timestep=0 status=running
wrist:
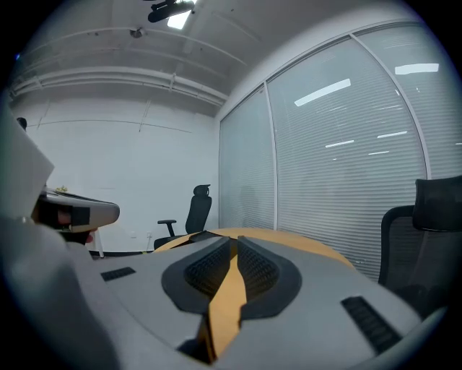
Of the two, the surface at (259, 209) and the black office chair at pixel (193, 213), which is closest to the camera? The surface at (259, 209)
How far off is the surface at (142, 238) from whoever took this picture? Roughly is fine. Roughly 1.28 m
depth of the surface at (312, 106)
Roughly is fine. Roughly 0.63 m
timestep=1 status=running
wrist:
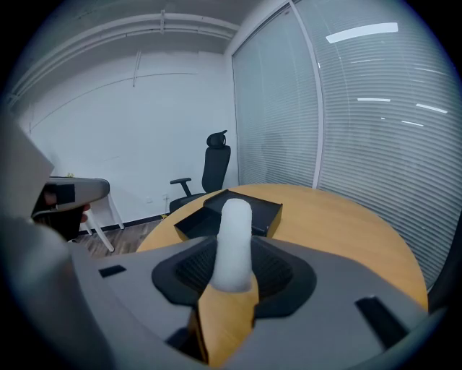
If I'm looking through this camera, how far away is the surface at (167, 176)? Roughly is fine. Roughly 1.39 m
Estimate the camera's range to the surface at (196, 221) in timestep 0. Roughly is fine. Roughly 1.24 m
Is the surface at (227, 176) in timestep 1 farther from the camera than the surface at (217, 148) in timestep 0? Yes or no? No
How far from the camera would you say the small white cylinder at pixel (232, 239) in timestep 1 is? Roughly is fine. Roughly 0.10 m
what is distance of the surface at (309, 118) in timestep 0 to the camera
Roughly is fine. Roughly 0.66 m
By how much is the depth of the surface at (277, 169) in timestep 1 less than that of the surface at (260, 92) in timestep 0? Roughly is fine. 0.15 m
